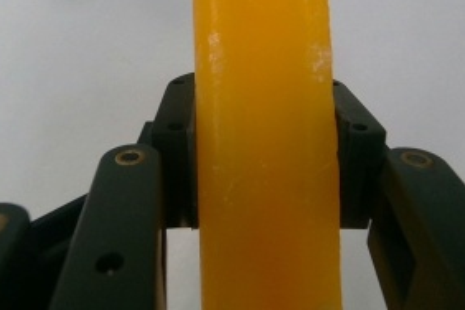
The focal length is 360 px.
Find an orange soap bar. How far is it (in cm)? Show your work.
Location: (264, 99)
Endpoints: (196, 122), (333, 119)
Apparent span = sqrt((333 - 196)^2 + (122 - 119)^2) = 137 px
True span: about 3.3 cm
Depth = focal length * true span / apparent span = 360 * 3.3 / 137 = 8.7 cm
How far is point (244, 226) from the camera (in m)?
0.083
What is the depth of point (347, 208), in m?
0.087
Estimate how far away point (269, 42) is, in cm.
8.6
